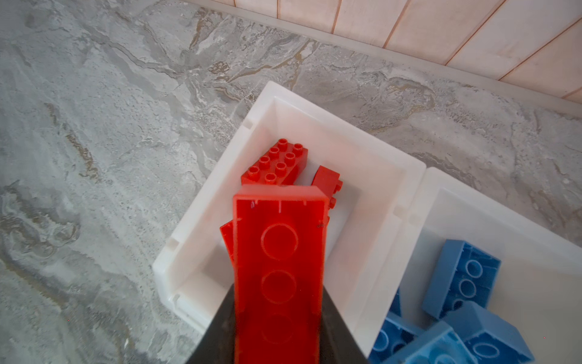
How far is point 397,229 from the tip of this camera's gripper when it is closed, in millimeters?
82

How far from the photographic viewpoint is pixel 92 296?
0.651 ft

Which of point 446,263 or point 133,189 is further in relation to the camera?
point 133,189

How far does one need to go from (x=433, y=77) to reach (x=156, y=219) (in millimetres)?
336

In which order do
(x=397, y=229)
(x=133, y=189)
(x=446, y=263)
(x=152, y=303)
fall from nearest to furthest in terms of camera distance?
(x=397, y=229), (x=446, y=263), (x=152, y=303), (x=133, y=189)

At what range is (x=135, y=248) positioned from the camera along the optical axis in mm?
206

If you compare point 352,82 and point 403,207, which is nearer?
point 403,207

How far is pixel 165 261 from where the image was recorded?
0.127 m

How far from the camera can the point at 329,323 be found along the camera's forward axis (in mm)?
68

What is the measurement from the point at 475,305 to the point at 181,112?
1.006ft

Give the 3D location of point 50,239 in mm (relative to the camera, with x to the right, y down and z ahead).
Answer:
(-237, 60, 212)

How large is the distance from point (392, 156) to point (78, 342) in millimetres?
312

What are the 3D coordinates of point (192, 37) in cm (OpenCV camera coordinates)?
(-10.5, -16.5, 25.4)

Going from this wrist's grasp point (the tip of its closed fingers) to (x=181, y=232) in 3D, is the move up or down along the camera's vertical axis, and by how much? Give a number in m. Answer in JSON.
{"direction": "up", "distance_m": 0.018}

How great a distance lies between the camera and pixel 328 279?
0.164 meters

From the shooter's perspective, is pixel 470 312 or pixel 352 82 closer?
pixel 470 312

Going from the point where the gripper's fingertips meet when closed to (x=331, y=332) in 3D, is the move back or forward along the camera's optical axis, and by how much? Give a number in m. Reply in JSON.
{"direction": "back", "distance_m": 0.029}

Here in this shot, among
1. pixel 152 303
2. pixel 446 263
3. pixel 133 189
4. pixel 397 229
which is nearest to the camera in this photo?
pixel 397 229

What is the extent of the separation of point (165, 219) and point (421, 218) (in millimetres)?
222

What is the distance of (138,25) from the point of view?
0.262 metres

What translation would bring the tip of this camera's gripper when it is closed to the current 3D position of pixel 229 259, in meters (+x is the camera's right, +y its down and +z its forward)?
(-0.045, 0.023, 0.103)

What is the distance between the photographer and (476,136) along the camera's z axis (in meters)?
0.213

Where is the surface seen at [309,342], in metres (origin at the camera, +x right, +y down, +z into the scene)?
(0.012, 0.055, 0.073)

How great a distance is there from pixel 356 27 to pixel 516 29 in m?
0.153

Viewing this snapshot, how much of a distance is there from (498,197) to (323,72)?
0.702ft

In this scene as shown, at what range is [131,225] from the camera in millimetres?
211

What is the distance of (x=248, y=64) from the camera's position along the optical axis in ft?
0.795
